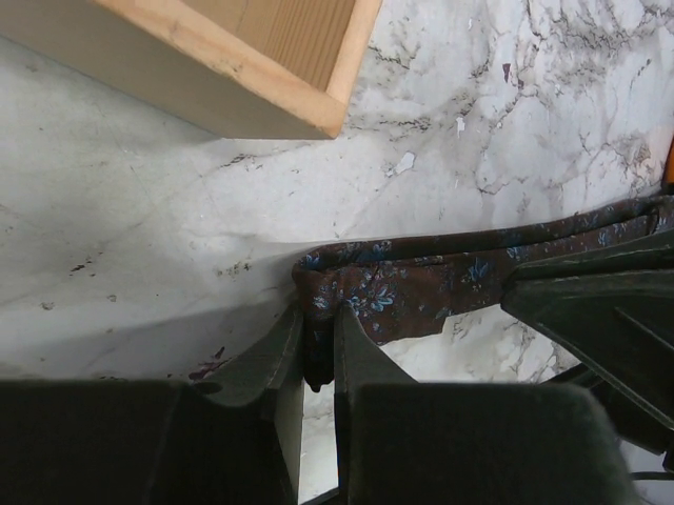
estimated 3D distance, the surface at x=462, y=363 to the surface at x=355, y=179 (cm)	14.5
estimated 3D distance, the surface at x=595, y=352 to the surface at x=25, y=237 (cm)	18.7
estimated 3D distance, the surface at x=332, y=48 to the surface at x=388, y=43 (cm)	8.7
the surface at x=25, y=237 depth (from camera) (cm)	9.7
